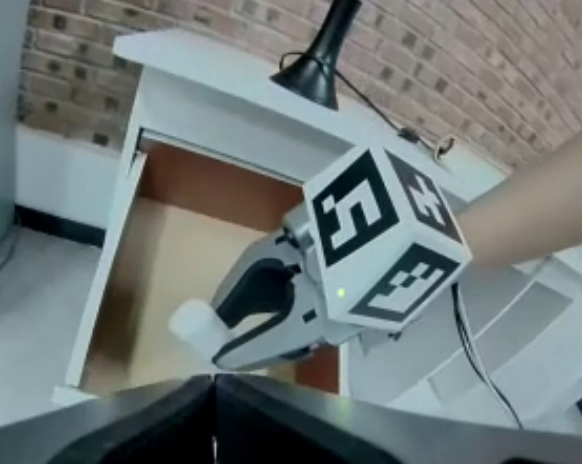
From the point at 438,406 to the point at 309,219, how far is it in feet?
4.160

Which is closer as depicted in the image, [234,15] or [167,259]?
[167,259]

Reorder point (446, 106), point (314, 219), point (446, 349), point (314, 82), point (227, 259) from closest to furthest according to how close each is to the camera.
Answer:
1. point (314, 219)
2. point (314, 82)
3. point (227, 259)
4. point (446, 349)
5. point (446, 106)

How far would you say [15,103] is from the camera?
0.609m

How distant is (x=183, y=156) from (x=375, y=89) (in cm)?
76.2

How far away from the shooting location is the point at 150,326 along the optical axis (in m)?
0.366

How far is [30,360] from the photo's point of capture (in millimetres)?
587

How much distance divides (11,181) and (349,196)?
1028 millimetres

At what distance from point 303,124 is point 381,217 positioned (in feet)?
0.739

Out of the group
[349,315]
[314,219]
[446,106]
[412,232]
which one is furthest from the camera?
[446,106]

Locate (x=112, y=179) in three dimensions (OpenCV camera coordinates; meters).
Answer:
(-0.540, -0.165, 0.859)

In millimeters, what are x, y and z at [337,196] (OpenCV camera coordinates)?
(28, -22, 197)

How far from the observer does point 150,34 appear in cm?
33.0

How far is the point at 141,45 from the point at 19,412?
2.641ft

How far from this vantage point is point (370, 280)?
6.56 inches

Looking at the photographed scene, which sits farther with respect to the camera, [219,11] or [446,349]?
[446,349]

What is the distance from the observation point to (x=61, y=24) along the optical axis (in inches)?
23.29

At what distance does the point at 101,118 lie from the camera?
771mm

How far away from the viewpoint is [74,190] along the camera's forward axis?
0.838m

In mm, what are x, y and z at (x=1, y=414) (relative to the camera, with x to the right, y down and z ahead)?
(-623, 432, 465)

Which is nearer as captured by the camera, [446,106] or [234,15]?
[234,15]

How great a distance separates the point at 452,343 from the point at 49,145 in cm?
127.8

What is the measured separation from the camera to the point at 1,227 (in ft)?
2.358
